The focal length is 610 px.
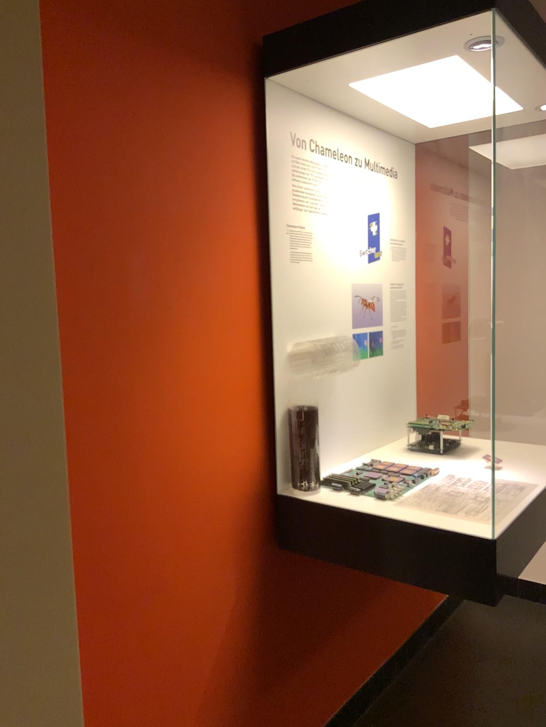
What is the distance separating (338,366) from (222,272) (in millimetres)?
521

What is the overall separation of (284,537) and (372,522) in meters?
0.31

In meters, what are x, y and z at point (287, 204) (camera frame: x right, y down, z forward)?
(0.04, -0.42, 1.68)

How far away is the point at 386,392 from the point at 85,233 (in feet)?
3.89

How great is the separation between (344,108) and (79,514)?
1.35 meters

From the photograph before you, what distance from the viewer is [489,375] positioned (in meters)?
1.30

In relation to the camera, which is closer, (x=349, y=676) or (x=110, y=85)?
(x=110, y=85)

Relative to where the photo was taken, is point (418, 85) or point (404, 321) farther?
point (404, 321)

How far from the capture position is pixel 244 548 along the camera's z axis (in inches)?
62.4

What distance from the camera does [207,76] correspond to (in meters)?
1.43

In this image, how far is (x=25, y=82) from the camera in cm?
93

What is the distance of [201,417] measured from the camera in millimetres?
1446

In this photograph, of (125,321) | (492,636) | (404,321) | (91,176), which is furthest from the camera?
(492,636)

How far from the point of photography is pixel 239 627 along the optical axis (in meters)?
1.57

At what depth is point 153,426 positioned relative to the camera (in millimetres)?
1317

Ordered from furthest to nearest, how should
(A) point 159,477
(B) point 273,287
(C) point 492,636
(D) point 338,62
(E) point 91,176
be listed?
(C) point 492,636 > (B) point 273,287 > (D) point 338,62 > (A) point 159,477 > (E) point 91,176

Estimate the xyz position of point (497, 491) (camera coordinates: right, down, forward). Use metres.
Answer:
(0.58, 0.35, 1.56)

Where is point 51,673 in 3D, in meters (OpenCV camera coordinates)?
(-0.36, 0.52, 1.00)

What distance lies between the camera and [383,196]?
6.26 feet

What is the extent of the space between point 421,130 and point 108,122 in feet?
3.55

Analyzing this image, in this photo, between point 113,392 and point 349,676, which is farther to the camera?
point 349,676

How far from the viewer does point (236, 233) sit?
152cm

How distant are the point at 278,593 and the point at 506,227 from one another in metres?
1.27
